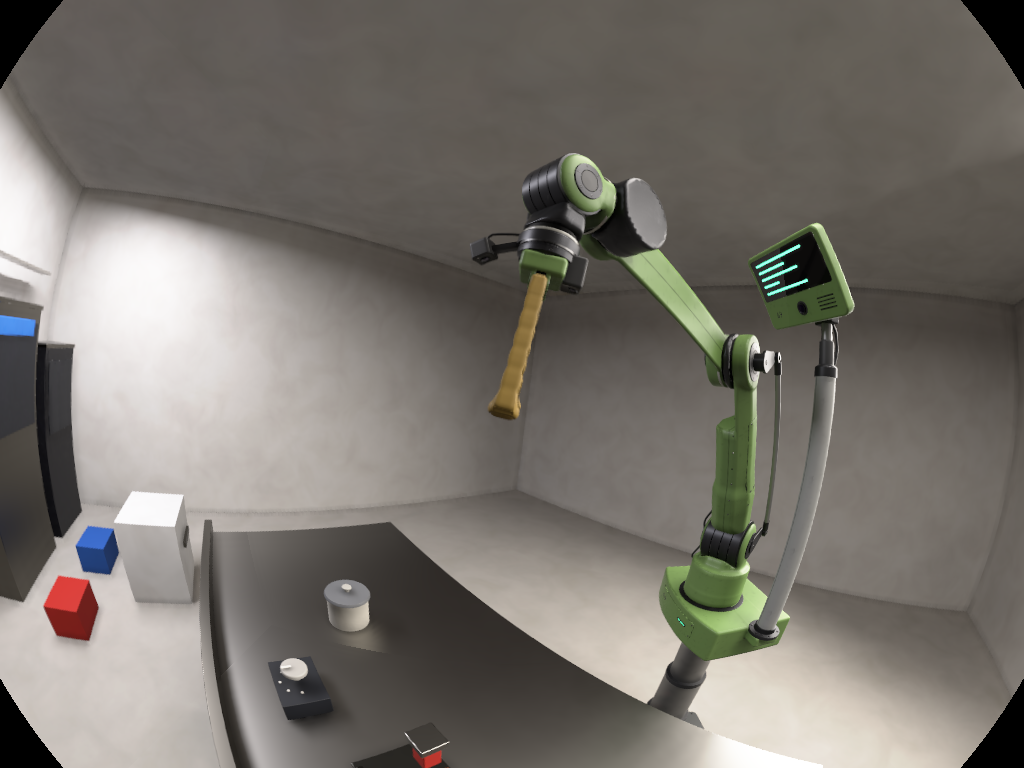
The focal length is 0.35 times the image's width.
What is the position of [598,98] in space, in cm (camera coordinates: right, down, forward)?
(37.7, -124.4, 117.1)

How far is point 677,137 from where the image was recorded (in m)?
1.304

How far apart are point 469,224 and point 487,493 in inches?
136.18

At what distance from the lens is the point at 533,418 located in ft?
16.428

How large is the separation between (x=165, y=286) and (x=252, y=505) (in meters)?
2.202

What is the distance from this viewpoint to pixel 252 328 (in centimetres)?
261.1

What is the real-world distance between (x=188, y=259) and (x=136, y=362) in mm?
1020

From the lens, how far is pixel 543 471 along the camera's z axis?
4782 mm

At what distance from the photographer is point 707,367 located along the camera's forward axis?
685 millimetres

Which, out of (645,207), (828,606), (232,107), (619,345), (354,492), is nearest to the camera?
(645,207)

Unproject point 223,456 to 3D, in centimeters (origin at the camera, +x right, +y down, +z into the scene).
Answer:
(-265.5, 66.7, 247.7)

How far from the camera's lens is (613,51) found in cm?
87.8

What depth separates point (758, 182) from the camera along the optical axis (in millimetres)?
1424

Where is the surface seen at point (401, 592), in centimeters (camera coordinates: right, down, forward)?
(-33.6, 63.4, 91.9)

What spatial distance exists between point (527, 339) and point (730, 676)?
7.918 ft

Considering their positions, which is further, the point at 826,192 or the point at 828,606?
the point at 828,606

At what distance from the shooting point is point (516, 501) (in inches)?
179.77

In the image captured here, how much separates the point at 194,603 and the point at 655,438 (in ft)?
14.173

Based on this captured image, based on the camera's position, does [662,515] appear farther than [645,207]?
Yes

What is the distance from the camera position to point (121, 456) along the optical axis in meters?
1.723

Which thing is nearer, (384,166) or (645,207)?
(645,207)

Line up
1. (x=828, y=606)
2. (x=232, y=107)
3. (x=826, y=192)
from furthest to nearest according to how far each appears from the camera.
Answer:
(x=828, y=606) → (x=826, y=192) → (x=232, y=107)

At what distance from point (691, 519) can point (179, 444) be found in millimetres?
5047
